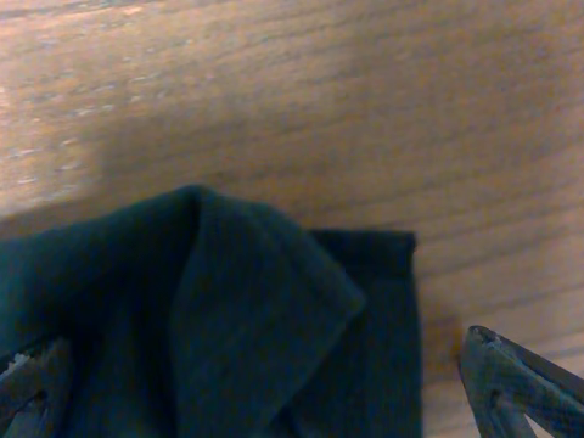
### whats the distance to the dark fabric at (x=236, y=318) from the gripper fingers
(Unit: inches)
approximately 0.5 inches

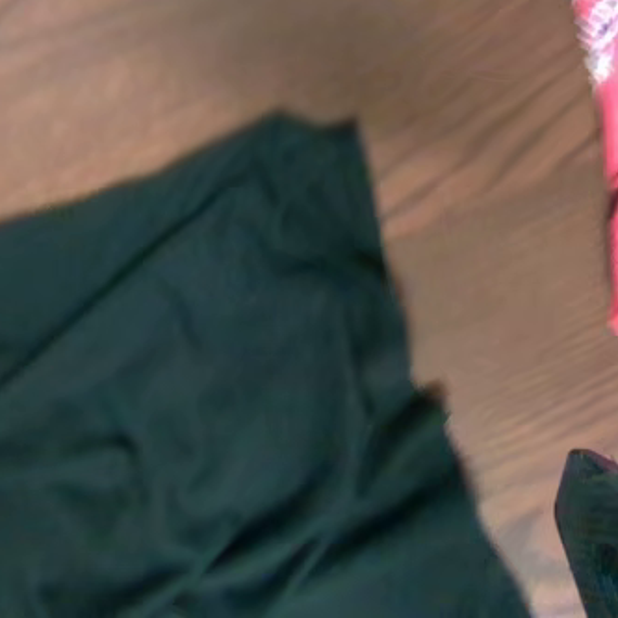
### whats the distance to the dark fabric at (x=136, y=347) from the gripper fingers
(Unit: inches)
approximately 12.0 inches

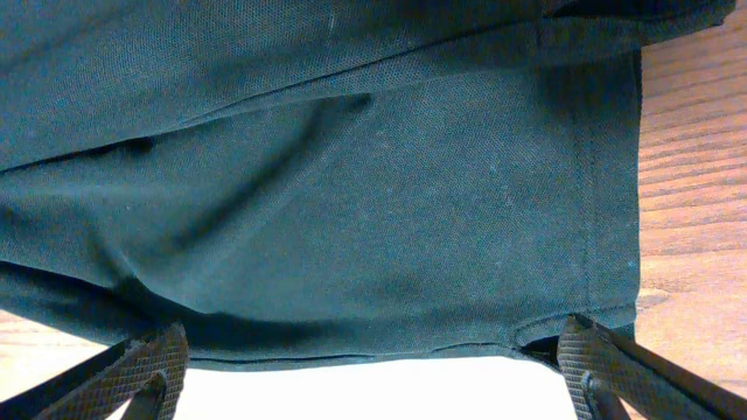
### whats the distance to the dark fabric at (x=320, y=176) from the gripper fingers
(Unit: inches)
approximately 3.1 inches

